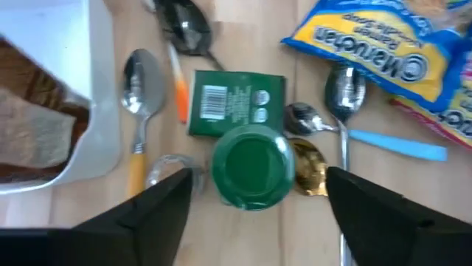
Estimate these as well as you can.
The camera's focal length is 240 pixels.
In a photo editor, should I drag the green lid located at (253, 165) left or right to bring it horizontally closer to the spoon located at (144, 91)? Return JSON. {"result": "left"}
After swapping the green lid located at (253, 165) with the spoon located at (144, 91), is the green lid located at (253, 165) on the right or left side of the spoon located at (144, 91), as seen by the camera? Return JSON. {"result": "left"}
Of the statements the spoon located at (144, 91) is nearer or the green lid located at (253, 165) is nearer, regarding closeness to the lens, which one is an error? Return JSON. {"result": "the spoon is nearer"}
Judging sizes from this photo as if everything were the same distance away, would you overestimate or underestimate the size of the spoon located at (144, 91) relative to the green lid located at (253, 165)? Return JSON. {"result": "underestimate"}
